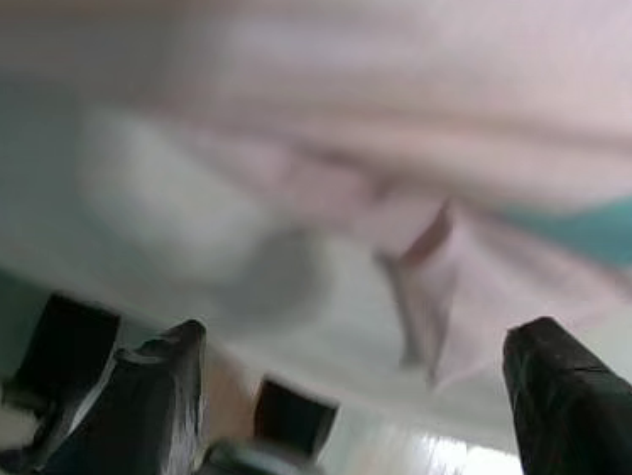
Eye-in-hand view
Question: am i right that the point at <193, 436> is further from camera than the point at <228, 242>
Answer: Nope

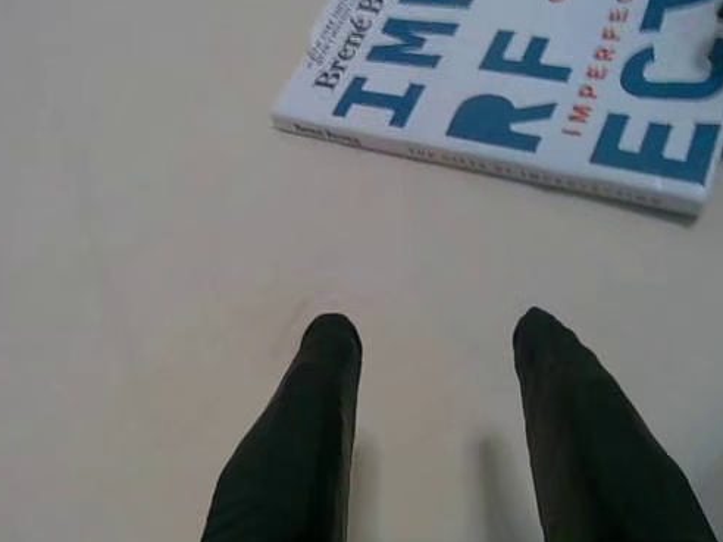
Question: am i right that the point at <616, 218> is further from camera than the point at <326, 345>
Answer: Yep

